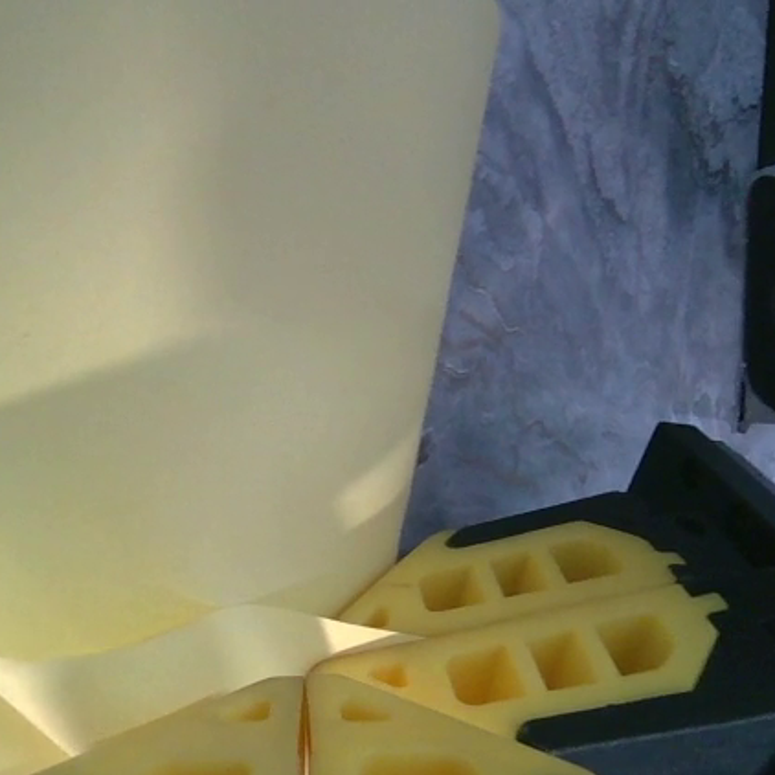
Q1. left or right to line up w/ the yellow paper at (157, 228)?
A1. left

Q2. Forward gap along the gripper's pointing direction between gripper tips and the yellow paper at (157, 228)? Report lengths in cm. Roughly is fine. Leave out the unit.
A2. 3

